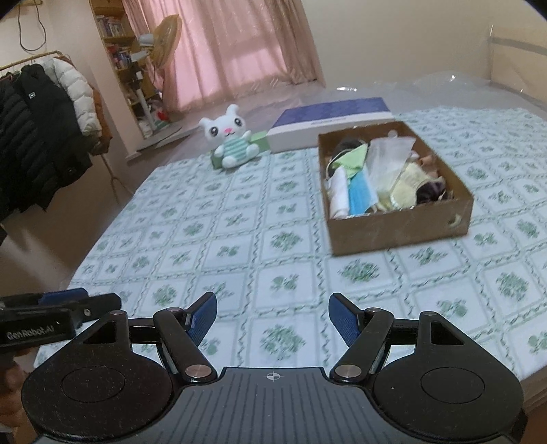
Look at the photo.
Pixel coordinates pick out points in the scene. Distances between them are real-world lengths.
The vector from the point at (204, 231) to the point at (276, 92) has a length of 1640 millimetres.
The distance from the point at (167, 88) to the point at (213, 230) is 2154 millimetres.
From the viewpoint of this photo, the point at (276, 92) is 1718 millimetres away.
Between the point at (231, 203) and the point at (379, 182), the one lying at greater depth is the point at (231, 203).
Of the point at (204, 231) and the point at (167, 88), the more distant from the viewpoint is the point at (167, 88).
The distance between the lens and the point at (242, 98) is 1930 millimetres.
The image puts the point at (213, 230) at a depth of 485 millimetres.
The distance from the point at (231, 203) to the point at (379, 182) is 314 millimetres.
